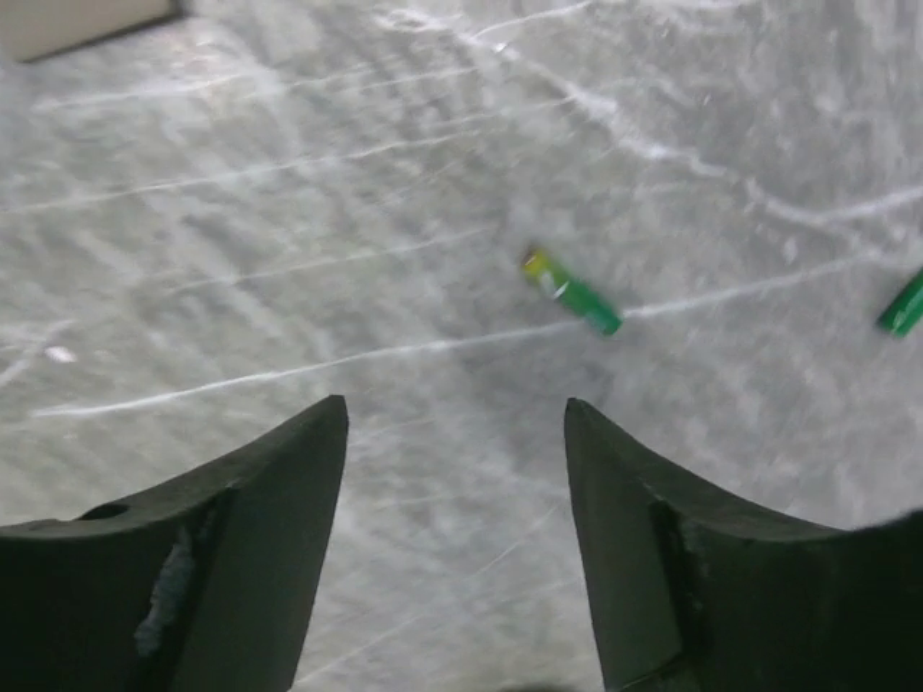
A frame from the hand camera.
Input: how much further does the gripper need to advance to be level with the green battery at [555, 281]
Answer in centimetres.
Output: 6.7 cm or so.
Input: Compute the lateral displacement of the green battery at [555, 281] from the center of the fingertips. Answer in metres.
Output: 0.035 m to the right to line up with the green battery at [555, 281].
